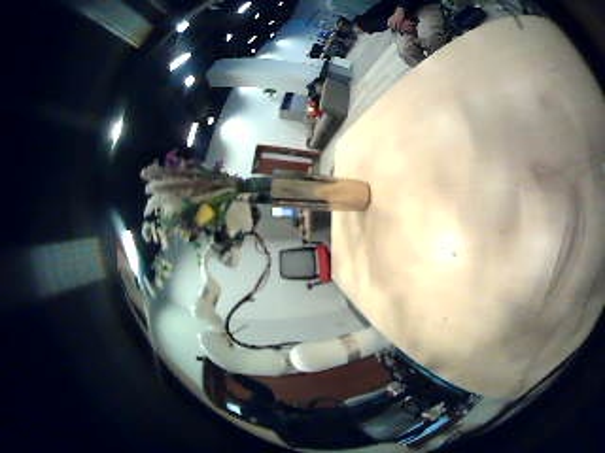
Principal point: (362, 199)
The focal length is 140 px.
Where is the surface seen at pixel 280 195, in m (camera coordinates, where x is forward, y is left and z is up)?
(0.318, 0.204, 0.010)

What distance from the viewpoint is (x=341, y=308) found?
199.0 cm

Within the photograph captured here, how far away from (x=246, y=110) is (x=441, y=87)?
17.033 feet

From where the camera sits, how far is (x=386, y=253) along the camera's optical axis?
35.0 centimetres

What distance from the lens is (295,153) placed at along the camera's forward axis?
3.958 meters

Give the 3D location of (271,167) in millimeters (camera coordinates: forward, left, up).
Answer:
(3570, 2651, 928)

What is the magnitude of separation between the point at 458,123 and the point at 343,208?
34.9cm

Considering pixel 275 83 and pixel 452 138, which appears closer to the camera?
pixel 452 138

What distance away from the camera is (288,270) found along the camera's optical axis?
1715 mm

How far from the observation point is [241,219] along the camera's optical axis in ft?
1.113

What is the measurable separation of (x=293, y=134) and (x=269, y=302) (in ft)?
14.135

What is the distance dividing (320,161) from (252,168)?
1.996 meters

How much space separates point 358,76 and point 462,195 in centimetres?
337.8

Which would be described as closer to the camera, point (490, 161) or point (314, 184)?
point (490, 161)

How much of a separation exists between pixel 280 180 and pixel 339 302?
8.285ft

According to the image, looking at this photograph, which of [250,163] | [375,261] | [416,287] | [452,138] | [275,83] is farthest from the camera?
[250,163]

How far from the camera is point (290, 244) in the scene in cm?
232.2

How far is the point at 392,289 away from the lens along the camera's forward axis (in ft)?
1.038

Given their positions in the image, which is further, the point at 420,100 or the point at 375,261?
the point at 375,261

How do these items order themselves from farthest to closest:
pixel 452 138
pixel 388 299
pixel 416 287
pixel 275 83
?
pixel 275 83 > pixel 388 299 > pixel 416 287 > pixel 452 138

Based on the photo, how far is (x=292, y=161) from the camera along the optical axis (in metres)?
3.928

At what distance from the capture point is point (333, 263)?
2.227 ft

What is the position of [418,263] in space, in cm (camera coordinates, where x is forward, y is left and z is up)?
(26.2, -11.2, -13.0)
